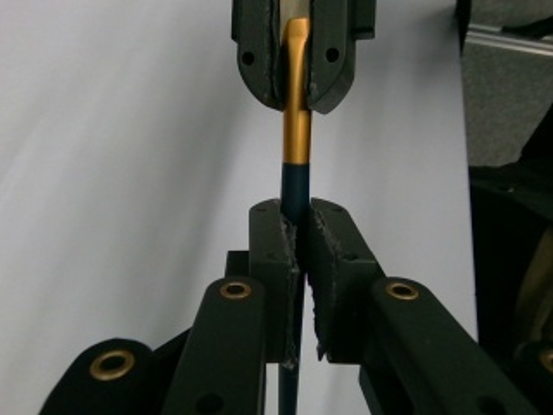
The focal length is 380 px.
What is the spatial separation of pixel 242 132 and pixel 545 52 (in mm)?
1410

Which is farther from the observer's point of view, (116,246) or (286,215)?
(116,246)

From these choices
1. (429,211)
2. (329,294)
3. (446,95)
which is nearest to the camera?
(329,294)

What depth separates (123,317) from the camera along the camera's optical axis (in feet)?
0.625

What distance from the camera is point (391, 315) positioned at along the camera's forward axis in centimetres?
6.4

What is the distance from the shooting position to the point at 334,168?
235 mm

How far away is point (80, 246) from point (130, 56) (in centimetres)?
14.5

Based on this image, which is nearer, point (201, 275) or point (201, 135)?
point (201, 275)

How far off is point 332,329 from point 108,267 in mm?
161

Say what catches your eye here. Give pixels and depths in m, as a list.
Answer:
- paintbrush (294,144): 0.090 m

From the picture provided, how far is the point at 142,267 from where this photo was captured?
202 mm

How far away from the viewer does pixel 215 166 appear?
0.759 ft

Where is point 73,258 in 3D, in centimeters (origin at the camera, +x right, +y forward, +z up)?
(-11.2, 20.2, -2.8)

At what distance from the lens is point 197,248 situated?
8.20 inches

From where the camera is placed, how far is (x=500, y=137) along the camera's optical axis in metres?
1.084

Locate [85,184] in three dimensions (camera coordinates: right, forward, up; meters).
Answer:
(-0.115, 0.222, 0.014)

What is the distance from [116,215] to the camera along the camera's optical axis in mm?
214

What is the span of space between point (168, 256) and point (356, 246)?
0.487ft
